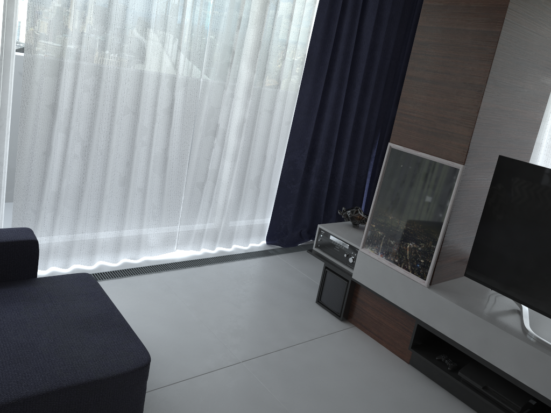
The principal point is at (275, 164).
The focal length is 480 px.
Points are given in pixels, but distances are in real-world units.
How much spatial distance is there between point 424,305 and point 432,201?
573 millimetres

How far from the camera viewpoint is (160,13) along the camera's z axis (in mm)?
3019

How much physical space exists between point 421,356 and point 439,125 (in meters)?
1.28

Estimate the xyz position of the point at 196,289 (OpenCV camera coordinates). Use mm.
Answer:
(-522, 831, 3147)

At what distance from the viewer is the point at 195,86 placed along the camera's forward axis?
329 cm

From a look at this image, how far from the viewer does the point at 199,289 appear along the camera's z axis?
315cm

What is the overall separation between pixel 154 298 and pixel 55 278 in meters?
0.71

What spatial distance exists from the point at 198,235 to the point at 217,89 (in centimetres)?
114

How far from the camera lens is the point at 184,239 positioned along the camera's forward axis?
3602 millimetres

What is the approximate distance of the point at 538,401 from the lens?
2420 mm

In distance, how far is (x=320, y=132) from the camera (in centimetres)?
414

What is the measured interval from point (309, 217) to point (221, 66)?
1726mm

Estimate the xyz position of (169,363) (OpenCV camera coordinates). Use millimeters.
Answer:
(-527, 997, 2371)

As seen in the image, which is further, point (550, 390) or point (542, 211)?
point (542, 211)

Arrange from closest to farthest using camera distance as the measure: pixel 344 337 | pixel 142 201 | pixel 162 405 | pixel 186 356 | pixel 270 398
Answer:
pixel 162 405 < pixel 270 398 < pixel 186 356 < pixel 344 337 < pixel 142 201

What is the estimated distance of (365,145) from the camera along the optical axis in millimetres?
4610

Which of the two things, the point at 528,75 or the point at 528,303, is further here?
the point at 528,75

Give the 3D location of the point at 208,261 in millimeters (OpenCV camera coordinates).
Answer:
(-508, 735, 3602)

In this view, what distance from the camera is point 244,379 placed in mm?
2362

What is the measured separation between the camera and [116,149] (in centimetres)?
311

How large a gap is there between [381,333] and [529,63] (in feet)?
5.88

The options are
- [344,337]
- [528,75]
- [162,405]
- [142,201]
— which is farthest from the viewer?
[142,201]

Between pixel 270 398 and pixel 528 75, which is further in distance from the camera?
pixel 528 75
